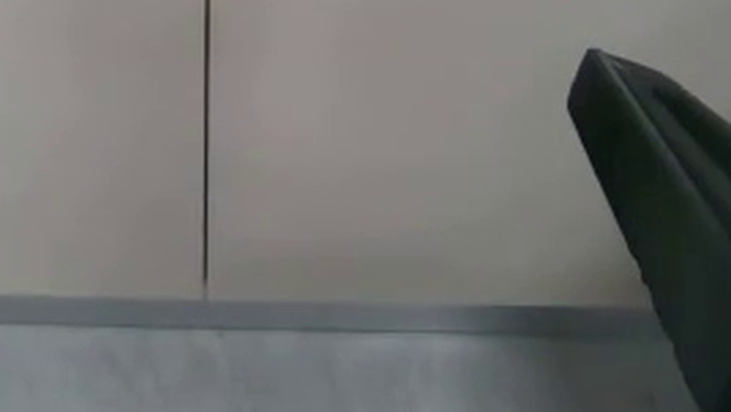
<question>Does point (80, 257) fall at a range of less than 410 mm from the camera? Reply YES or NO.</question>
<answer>NO.</answer>
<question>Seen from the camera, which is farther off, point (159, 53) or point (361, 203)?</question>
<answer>Point (361, 203).</answer>
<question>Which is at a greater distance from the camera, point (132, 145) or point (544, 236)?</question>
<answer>Point (544, 236).</answer>
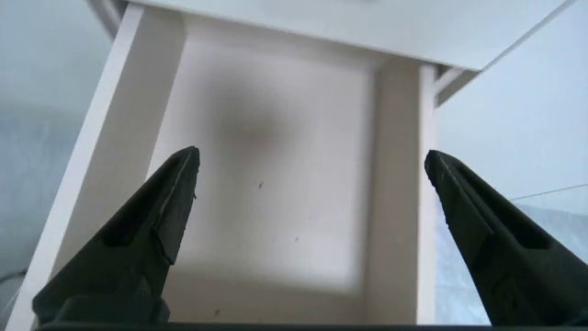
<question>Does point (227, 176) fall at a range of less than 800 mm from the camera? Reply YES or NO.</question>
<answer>YES.</answer>
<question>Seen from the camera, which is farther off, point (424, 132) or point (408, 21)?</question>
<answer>Point (424, 132).</answer>
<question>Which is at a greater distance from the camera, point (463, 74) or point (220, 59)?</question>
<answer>Point (220, 59).</answer>
